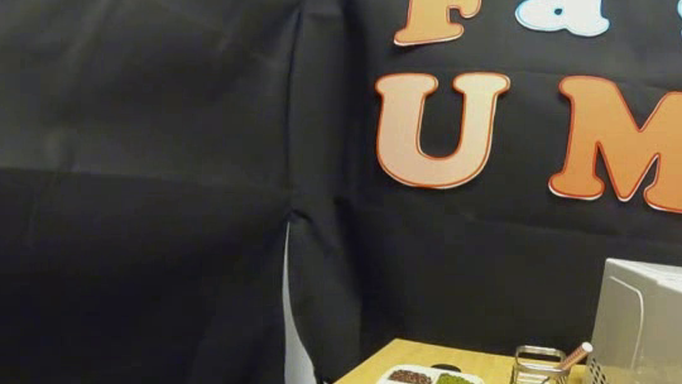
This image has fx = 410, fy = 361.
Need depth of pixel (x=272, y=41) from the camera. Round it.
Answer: The distance between the lens and pixel (x=272, y=41) is 96 cm.
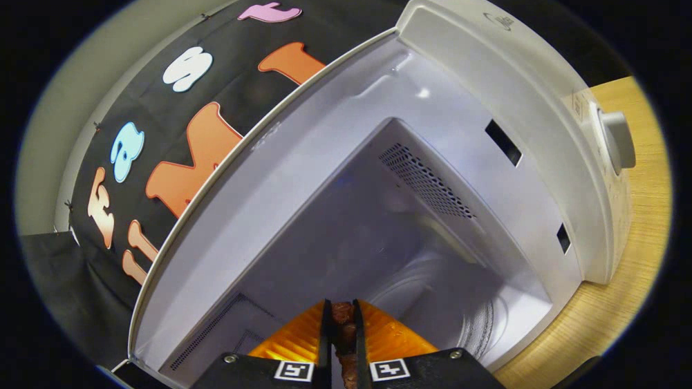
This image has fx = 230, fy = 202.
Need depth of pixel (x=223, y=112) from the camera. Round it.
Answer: The distance between the lens and pixel (x=223, y=112) is 54 cm.
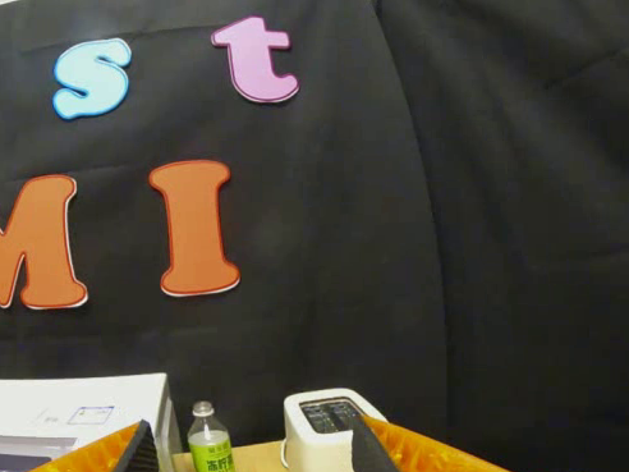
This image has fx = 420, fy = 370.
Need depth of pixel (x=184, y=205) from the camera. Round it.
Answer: The distance between the lens and pixel (x=184, y=205) is 84 cm.
